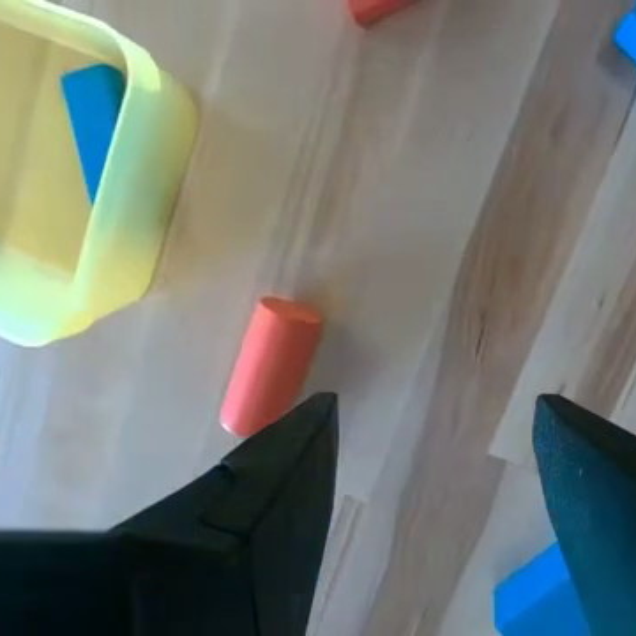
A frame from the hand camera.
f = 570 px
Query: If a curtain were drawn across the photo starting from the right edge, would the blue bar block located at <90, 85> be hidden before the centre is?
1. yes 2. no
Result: 2
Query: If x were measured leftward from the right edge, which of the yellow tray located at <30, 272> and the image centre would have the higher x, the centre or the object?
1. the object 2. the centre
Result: 1
